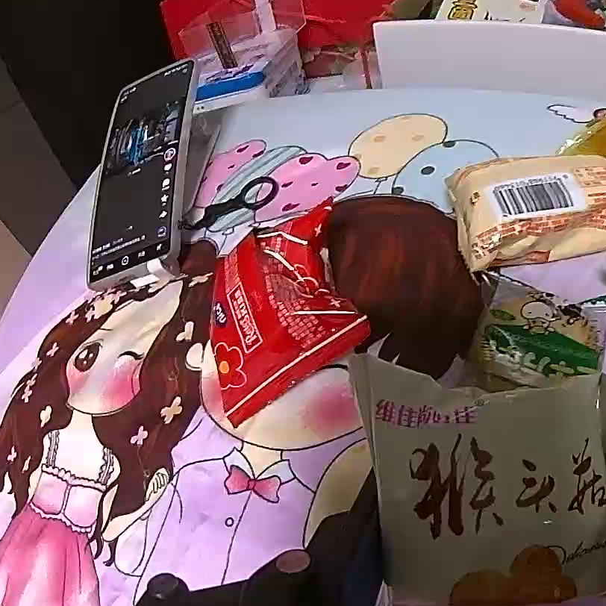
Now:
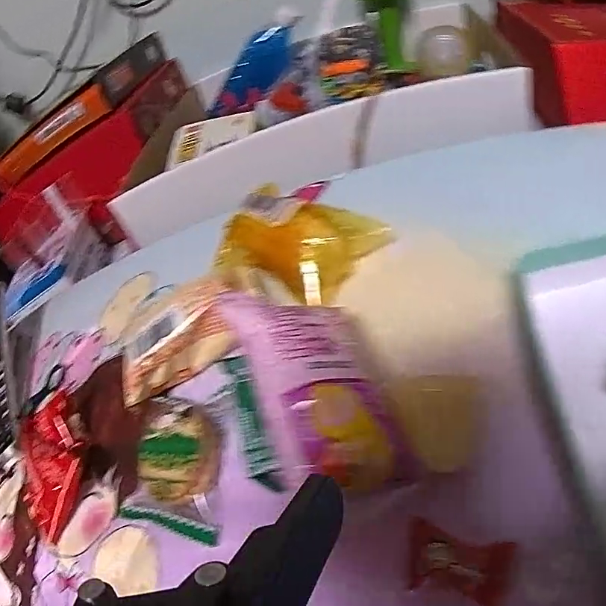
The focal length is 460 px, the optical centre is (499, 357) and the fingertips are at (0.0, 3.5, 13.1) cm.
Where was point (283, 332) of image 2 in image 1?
out of view
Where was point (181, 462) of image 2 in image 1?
[566, 372]
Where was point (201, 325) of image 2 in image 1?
[597, 212]
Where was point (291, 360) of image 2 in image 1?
out of view
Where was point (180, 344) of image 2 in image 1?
[567, 222]
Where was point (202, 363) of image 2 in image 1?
[563, 253]
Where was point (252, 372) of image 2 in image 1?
out of view
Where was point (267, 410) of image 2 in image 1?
out of view
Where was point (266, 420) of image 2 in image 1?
out of view
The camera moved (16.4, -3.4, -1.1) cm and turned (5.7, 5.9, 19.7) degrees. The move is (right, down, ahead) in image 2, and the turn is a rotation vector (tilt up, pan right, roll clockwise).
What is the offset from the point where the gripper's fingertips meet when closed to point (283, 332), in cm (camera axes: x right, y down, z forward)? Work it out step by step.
Same point in image 1: out of view, so can't triangulate
Depth ≈ 16.4 cm
Right of the camera ≈ -8.3 cm
Down from the camera ≈ -1.0 cm
From the fingertips = (right, down, depth) - fingertips = (-8.3, -1.0, 16.4) - (0.0, 3.5, 13.1) = (-8.3, -4.5, 3.3) cm
Is that point where the fingertips would close? no
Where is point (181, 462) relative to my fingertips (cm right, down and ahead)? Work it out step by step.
Same point in image 1: (566, 372)
Lens distortion: too large to triangulate
Depth ≈ 18.0 cm
Right of the camera ≈ -15.5 cm
Down from the camera ≈ 5.1 cm
From the fingertips = (right, down, depth) - fingertips = (-15.5, 5.1, 18.0) - (0.0, 3.5, 13.1) = (-15.5, 1.6, 4.9) cm
Is that point where the fingertips would close? no
